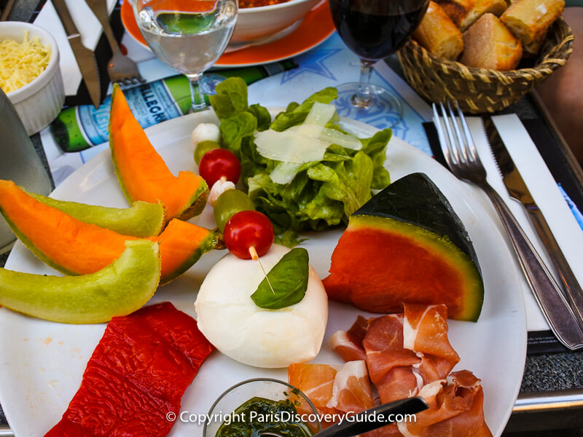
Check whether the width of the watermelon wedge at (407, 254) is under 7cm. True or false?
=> False.
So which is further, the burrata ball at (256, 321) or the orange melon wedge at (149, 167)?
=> orange melon wedge
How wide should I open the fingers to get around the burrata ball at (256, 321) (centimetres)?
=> 8.0
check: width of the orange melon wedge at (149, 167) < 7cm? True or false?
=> True.
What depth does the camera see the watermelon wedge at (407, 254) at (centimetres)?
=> 48.8
